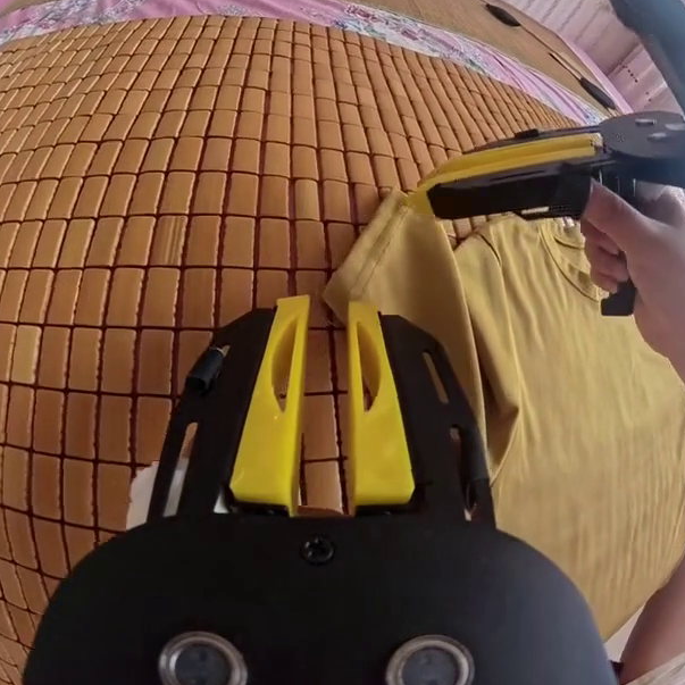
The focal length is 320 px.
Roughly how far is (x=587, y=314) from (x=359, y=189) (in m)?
0.30

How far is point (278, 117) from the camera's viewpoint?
0.25m

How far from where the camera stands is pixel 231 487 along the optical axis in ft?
0.21

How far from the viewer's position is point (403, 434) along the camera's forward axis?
0.08 metres

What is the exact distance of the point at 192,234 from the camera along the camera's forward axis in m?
0.20

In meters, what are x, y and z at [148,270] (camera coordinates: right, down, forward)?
(-0.131, -0.045, 0.187)

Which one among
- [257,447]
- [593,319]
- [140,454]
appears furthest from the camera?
[593,319]

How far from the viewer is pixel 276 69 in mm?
267

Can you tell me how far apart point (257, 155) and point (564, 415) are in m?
0.36

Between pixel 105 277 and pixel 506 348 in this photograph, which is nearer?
pixel 105 277

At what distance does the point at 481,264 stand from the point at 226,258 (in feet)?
0.70

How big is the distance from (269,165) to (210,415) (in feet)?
0.74

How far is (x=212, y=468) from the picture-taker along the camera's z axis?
2.59 inches

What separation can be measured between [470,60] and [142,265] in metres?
0.66

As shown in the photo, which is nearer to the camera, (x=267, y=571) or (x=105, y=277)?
(x=267, y=571)

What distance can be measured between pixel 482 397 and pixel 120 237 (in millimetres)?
286

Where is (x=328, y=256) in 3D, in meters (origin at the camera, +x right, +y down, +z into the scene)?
(-0.010, -0.063, 0.227)

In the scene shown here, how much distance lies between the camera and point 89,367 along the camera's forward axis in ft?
0.54

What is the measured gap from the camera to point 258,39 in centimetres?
27.6

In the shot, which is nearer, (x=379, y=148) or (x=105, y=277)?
(x=105, y=277)

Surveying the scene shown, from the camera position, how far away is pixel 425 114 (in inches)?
12.55

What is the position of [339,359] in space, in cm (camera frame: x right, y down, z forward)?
(-0.2, 1.1, 21.2)

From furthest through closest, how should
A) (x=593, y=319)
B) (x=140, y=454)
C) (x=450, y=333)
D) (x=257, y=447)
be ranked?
(x=593, y=319), (x=450, y=333), (x=140, y=454), (x=257, y=447)
